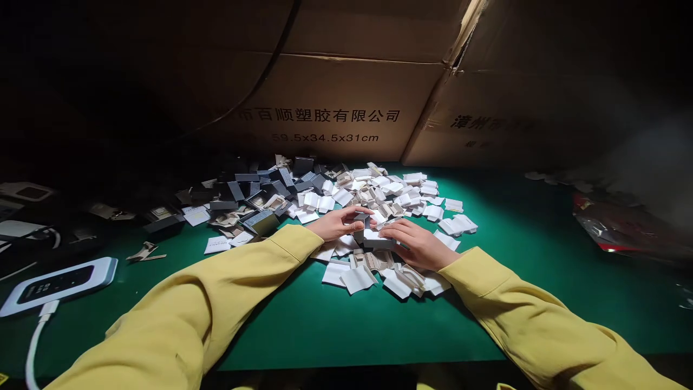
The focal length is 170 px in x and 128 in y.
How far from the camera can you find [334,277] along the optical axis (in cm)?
28.5

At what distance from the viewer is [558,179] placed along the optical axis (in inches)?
20.58

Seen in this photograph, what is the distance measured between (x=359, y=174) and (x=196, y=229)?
38.3 centimetres

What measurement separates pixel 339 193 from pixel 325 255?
0.188 metres

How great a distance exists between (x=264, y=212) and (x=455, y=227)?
38.5cm

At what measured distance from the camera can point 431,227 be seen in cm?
38.9

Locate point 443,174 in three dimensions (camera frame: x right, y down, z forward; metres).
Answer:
(0.316, -0.093, 0.561)

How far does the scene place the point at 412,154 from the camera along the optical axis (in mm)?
514

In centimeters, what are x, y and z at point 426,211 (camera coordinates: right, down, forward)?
(18.8, 4.9, 40.6)

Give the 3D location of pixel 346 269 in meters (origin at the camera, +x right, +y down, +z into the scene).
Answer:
(0.000, 0.166, 0.296)

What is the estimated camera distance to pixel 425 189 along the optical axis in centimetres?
45.6

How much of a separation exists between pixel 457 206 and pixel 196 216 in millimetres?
594

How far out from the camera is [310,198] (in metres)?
0.384

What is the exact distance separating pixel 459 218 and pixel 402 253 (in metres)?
0.193

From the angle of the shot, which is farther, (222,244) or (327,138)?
(327,138)

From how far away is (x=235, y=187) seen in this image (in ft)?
1.114

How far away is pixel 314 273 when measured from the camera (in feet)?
0.960

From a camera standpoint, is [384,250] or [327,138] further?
[327,138]

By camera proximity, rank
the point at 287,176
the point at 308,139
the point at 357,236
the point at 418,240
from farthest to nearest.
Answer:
the point at 308,139
the point at 287,176
the point at 357,236
the point at 418,240

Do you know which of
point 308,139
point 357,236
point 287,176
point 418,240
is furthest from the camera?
point 308,139

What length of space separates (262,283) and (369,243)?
17.8 centimetres

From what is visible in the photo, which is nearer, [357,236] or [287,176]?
[357,236]

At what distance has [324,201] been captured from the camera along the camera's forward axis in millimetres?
406
